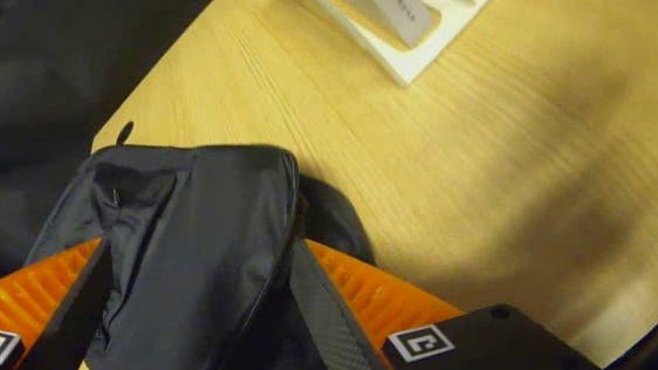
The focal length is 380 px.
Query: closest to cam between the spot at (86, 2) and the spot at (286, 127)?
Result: The spot at (286, 127)
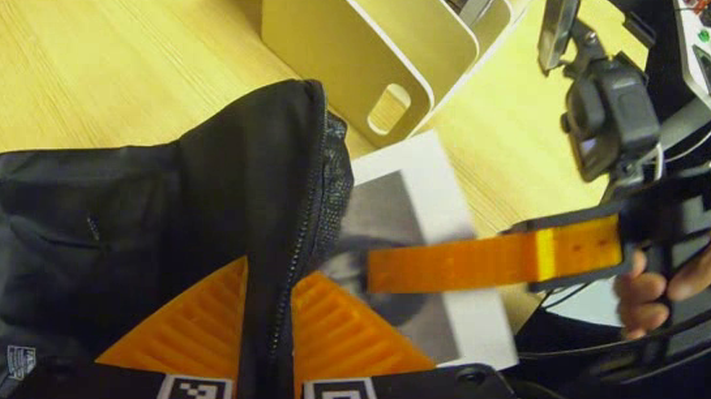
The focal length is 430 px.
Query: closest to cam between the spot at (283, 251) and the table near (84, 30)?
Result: The spot at (283, 251)
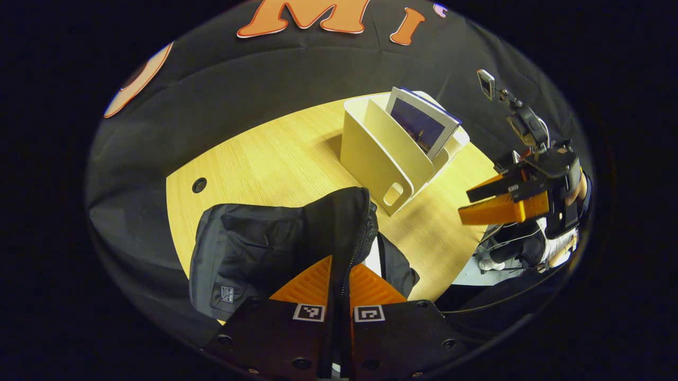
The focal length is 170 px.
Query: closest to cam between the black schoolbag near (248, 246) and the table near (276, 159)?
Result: The black schoolbag
